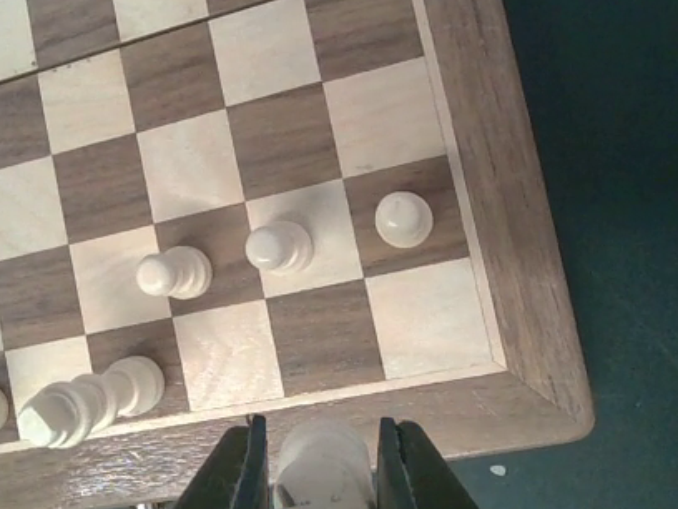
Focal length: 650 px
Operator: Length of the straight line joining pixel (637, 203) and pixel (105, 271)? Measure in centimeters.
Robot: Around 16.6 centimeters.
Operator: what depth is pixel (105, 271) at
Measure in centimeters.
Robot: Its depth is about 20.3 centimeters.
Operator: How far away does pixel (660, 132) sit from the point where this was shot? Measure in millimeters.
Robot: I'd estimate 200 millimeters.
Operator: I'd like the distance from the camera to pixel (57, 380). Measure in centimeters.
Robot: Pixel (57, 380) sits about 20.6 centimeters away.
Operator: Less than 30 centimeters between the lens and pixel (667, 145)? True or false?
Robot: true
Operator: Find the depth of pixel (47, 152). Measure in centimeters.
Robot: Maybe 20.6 centimeters.
